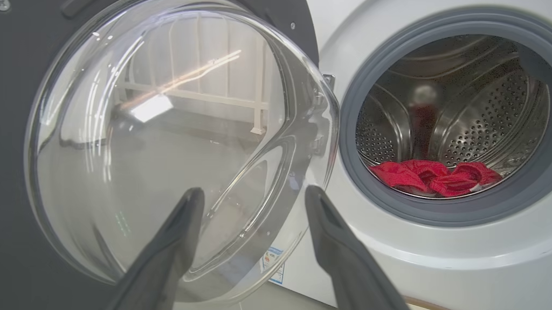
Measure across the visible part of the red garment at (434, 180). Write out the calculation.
Actual size ≈ 6.3 cm
Endpoints: (434, 193), (435, 162)
Size in pixels = sqrt((435 - 434)^2 + (193 - 162)^2) = 31 px
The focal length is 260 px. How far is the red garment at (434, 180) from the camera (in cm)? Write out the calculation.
Depth = focal length * actual size / size in pixels = 260 * 6.3 / 31 = 52.8 cm
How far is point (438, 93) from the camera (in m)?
0.67
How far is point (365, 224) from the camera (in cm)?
51.4
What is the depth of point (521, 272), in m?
0.41
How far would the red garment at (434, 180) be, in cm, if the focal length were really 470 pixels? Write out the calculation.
Depth = focal length * actual size / size in pixels = 470 * 6.3 / 31 = 95.5 cm
